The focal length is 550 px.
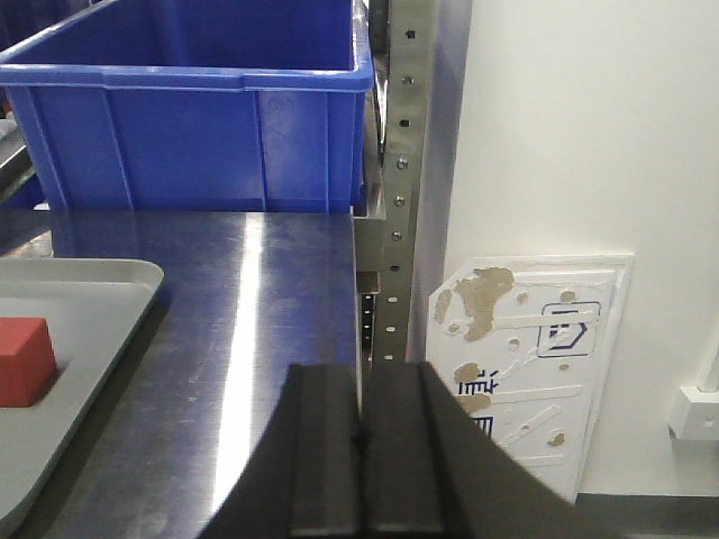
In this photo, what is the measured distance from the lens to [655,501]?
1.109 m

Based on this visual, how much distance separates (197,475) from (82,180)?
39.2 centimetres

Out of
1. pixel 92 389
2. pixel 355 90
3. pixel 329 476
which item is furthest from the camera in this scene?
pixel 355 90

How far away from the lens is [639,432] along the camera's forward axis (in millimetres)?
1029

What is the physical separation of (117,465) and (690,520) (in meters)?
1.235

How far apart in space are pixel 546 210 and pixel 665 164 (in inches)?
6.87

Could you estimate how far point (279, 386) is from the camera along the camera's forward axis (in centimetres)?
34.0

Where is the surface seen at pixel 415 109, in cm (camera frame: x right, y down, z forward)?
(6.6, -17.2, 67.6)

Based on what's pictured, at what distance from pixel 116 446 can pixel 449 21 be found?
0.700 meters

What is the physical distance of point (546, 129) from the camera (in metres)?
0.785

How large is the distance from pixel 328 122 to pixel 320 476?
48.1cm

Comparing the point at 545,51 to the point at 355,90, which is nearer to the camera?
the point at 355,90

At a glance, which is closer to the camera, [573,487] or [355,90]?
[355,90]

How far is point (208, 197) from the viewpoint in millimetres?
578

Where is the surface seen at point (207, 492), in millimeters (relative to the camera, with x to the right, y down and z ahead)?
(-74, 117, 271)

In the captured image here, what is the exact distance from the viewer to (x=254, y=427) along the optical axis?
1.017 ft

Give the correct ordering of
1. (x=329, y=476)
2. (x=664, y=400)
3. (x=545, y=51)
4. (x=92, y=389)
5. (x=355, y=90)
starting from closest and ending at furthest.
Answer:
(x=329, y=476) < (x=92, y=389) < (x=355, y=90) < (x=545, y=51) < (x=664, y=400)

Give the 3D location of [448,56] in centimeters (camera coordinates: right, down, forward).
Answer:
(12.7, -27.9, 80.3)

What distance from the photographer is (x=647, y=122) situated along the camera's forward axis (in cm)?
78.2

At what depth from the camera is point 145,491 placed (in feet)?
0.887

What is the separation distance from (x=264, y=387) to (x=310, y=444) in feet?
0.857

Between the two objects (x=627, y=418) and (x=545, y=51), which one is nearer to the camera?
(x=545, y=51)

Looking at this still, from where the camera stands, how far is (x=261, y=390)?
0.336 metres
